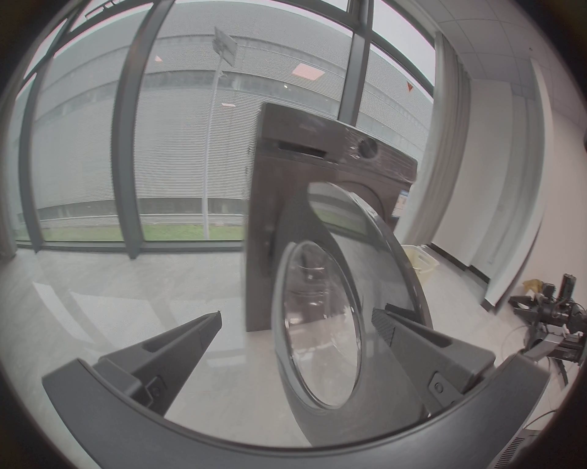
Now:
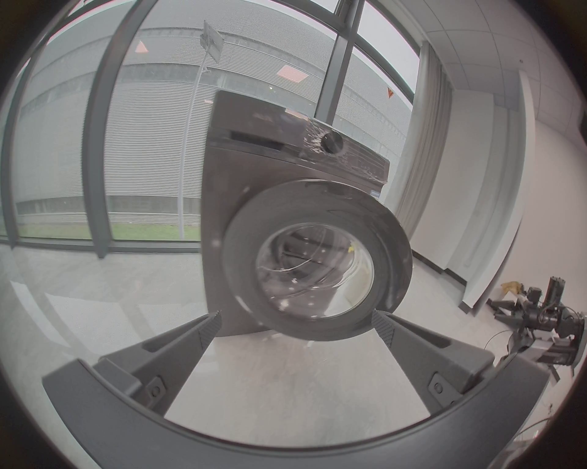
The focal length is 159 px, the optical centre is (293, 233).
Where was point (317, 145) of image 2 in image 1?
[355, 151]
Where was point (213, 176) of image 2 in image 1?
[261, 183]
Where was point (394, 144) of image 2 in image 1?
[417, 138]
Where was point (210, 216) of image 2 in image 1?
[257, 220]
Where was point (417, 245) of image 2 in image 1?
[441, 241]
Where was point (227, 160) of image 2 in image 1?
[274, 167]
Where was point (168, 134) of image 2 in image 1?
[196, 138]
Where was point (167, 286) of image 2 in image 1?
[201, 283]
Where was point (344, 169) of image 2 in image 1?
[378, 172]
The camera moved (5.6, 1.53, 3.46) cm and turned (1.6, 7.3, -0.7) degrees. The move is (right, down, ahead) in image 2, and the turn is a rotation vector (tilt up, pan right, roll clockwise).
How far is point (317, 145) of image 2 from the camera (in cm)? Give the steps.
Match in image 1: (355, 151)
Lens distortion: too large to triangulate
Estimated depth ≈ 35.7 cm
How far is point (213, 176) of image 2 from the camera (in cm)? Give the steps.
Match in image 1: (261, 183)
Lens distortion: too large to triangulate
Estimated depth ≈ 30.8 cm
